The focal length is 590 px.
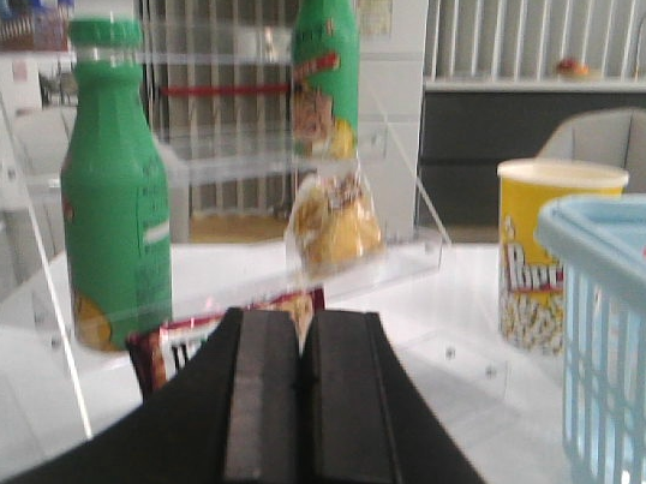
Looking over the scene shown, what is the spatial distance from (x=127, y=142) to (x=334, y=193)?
18.7cm

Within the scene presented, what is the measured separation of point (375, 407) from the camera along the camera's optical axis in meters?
0.09

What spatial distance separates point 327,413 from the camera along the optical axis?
0.271ft

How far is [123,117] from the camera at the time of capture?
0.35 meters

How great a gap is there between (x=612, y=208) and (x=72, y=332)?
387 mm

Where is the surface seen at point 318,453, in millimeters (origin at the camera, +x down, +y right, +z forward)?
(27, -1, 76)

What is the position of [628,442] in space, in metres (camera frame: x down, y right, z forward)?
(0.114, 0.173, 0.348)

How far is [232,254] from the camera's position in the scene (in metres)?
0.91

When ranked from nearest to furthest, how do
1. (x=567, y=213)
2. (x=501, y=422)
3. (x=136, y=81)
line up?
(x=136, y=81)
(x=567, y=213)
(x=501, y=422)

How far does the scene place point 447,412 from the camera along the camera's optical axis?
51.0cm

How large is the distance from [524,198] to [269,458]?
0.55 metres

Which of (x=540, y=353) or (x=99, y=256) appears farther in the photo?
(x=540, y=353)

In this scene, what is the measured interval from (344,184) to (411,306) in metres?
0.28

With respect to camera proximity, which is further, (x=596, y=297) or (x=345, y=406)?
(x=596, y=297)

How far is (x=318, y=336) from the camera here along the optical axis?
10.3 centimetres

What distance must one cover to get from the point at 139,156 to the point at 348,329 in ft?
0.94

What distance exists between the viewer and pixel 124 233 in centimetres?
36.1

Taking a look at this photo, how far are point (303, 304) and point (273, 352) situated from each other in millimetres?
313

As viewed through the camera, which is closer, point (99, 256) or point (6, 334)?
point (99, 256)

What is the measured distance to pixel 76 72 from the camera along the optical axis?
1.123ft

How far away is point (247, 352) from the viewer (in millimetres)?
99

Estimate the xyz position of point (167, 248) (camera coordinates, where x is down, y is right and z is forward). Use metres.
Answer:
(0.004, -0.104, 0.391)

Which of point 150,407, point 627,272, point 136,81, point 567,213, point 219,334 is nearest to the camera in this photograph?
point 150,407
